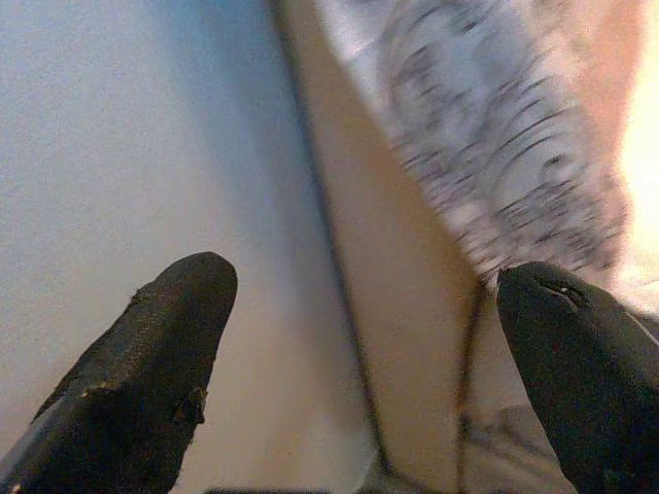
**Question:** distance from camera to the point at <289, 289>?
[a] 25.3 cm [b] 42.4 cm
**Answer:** [b] 42.4 cm

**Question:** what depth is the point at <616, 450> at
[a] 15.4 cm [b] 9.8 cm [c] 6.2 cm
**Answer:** [c] 6.2 cm

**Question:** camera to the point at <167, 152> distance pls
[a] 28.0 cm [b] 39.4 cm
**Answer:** [a] 28.0 cm

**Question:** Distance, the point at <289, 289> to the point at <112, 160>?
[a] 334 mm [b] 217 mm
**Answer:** [b] 217 mm

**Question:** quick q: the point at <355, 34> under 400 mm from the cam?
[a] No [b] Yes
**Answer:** [b] Yes

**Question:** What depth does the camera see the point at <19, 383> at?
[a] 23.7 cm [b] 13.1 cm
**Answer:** [a] 23.7 cm

